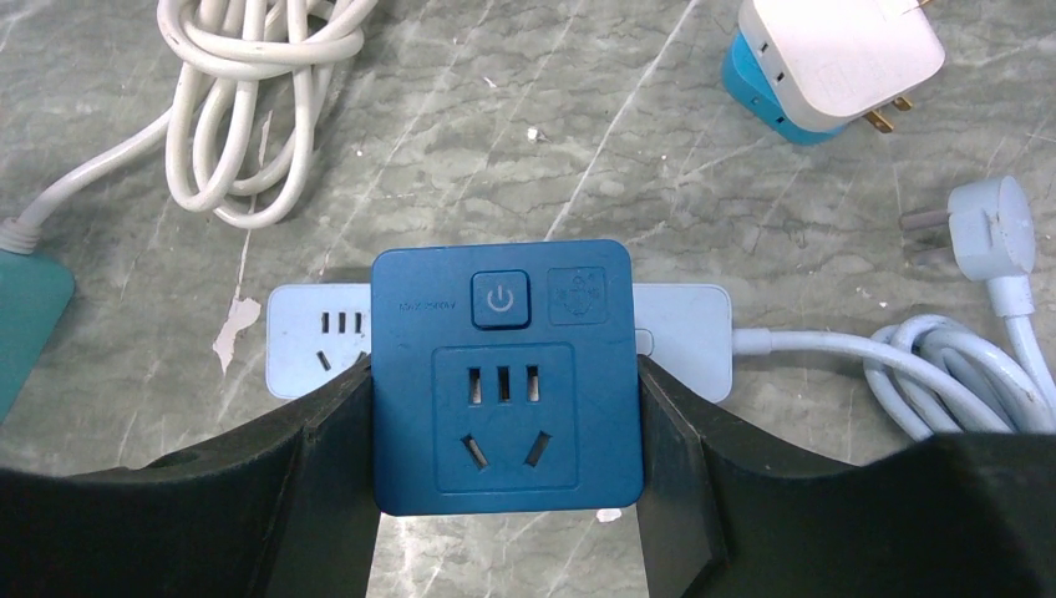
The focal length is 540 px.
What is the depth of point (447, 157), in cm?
23.2
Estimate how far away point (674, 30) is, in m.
0.230
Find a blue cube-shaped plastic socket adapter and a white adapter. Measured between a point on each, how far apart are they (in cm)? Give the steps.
Blue cube-shaped plastic socket adapter: pixel (507, 416), depth ≈ 11.4 cm
White adapter: pixel (844, 52), depth ≈ 19.3 cm
Offset across the image ≈ 16.3 cm
Depth offset = 19.3 - 11.4 = 7.9 cm
Distance = √(offset across the image² + depth offset²) = √(16.3² + 7.9²) = 18.1 cm
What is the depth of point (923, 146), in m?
0.223
